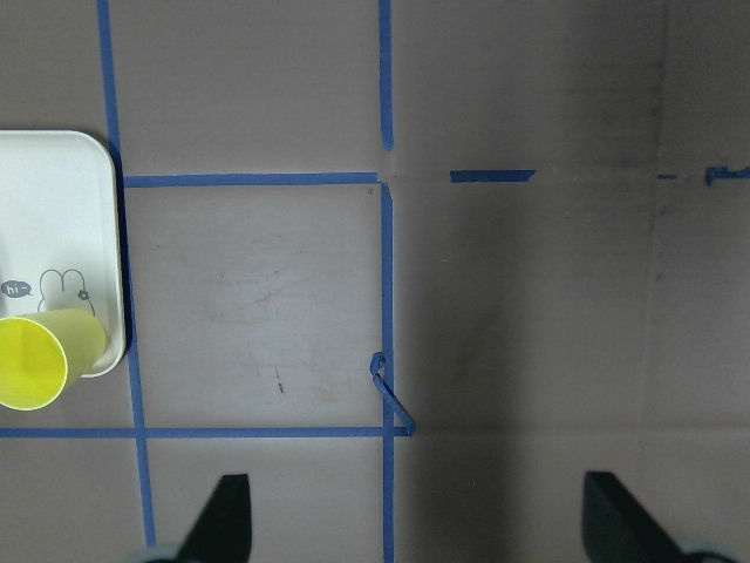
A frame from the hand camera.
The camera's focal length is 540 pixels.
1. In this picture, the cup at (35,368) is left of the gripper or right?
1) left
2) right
1
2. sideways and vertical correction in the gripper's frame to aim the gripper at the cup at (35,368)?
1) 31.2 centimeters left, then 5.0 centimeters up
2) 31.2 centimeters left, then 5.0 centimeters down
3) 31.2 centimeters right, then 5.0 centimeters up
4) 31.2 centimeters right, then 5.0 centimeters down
2
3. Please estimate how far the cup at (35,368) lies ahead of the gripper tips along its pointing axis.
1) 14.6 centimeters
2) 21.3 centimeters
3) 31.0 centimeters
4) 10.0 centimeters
3
